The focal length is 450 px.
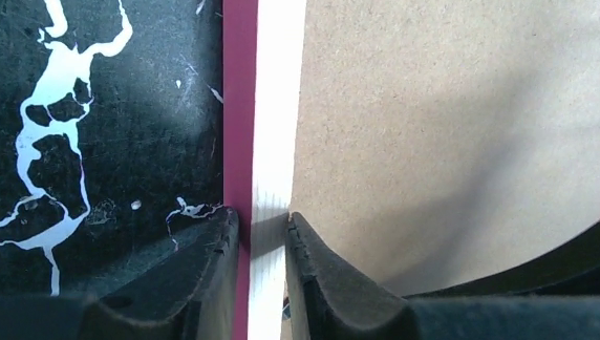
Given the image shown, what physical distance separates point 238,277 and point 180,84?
0.224 ft

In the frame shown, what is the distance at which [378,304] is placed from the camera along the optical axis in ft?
0.246

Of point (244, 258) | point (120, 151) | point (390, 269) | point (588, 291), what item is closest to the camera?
point (120, 151)

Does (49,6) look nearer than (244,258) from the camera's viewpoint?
Yes

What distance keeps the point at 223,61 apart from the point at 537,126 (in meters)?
0.184

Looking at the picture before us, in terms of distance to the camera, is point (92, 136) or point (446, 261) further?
point (446, 261)

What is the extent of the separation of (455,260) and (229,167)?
0.548 ft

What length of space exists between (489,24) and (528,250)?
0.192 m

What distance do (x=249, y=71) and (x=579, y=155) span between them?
0.253 m

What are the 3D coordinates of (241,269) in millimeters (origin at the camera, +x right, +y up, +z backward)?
(-20, -34, -153)

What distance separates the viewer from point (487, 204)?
24.9 cm

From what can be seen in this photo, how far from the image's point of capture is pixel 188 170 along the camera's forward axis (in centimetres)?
14.0

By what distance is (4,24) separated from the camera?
0.096m

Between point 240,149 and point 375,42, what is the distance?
0.186ft

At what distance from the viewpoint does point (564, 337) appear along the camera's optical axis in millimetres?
33

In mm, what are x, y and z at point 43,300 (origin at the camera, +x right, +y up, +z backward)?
(-19, -10, -32)

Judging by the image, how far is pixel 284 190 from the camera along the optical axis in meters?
0.146

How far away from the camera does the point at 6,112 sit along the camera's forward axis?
103 mm

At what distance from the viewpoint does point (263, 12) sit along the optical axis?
0.383 ft

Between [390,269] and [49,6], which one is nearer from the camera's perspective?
[49,6]

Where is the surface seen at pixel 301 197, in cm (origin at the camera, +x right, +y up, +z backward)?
(0.0, -1.0, -16.3)

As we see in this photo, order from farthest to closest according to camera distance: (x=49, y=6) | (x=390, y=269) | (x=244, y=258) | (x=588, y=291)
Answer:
(x=390, y=269) > (x=588, y=291) > (x=244, y=258) > (x=49, y=6)

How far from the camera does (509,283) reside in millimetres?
187
